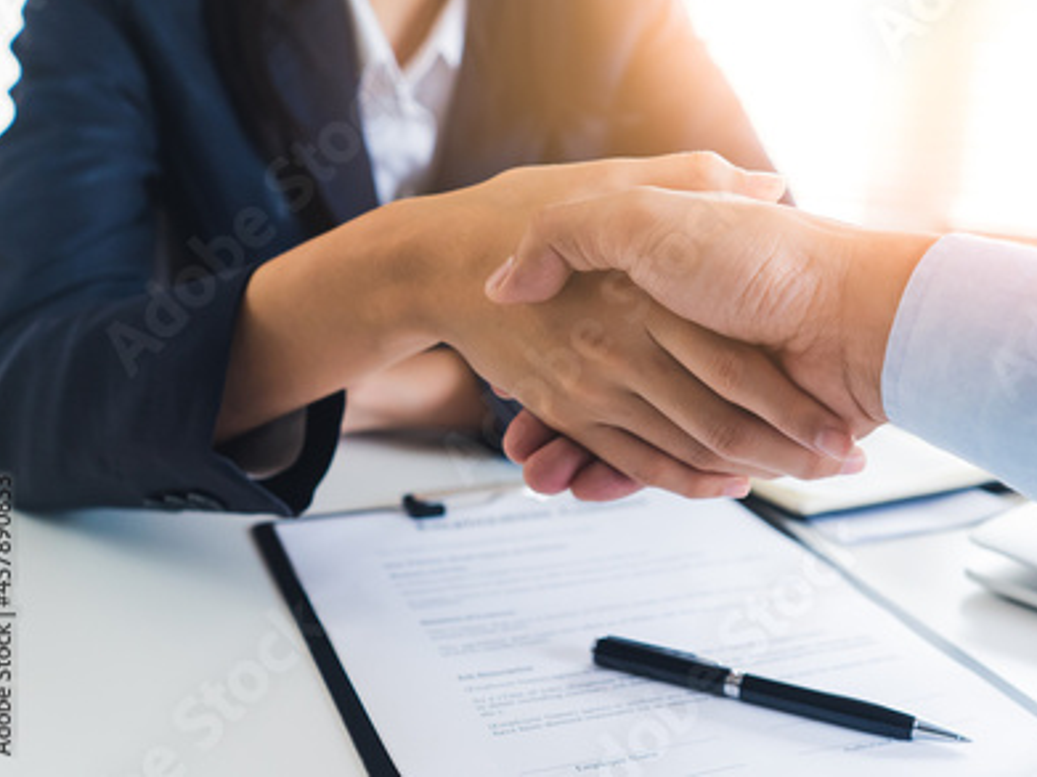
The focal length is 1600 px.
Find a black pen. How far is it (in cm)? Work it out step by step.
Pixel: (762, 690)
Edge pixels: (592, 648), (969, 741)
Span in the image = sqrt((969 - 592)**2 + (741 - 648)**2) = 388 px
True span ~ 11.9 cm
Depth = focal length * true span / span in the image = 1600 * 11.9 / 388 = 49.1 cm
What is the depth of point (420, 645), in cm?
51.1
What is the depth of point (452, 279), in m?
0.597
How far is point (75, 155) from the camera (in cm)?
69.7
